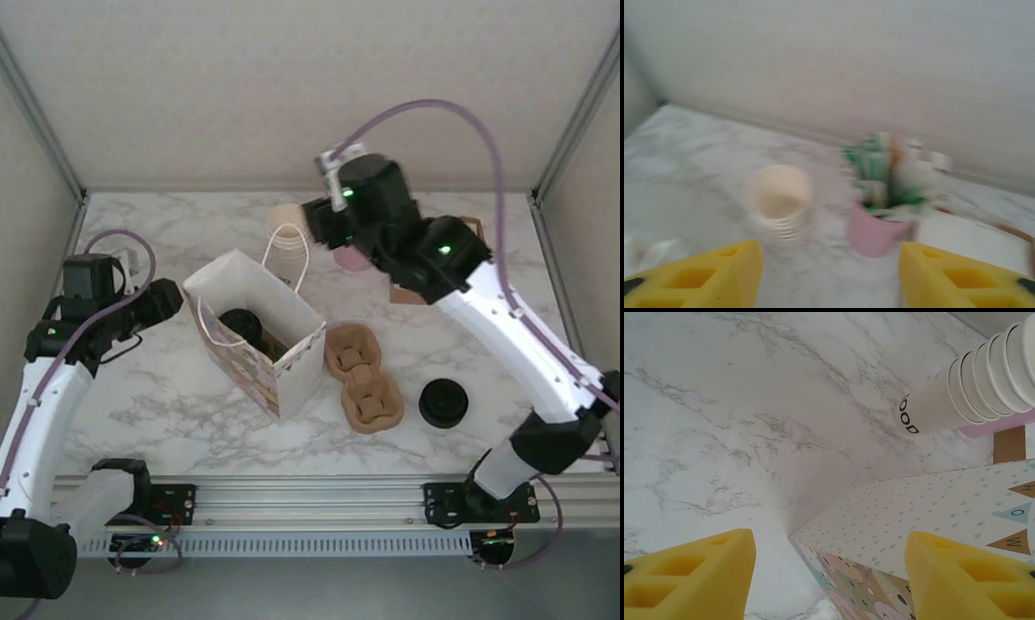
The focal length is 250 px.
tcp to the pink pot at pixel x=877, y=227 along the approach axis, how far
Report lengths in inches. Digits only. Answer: 9.0
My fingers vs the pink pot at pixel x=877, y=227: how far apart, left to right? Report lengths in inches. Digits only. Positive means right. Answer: 2.8
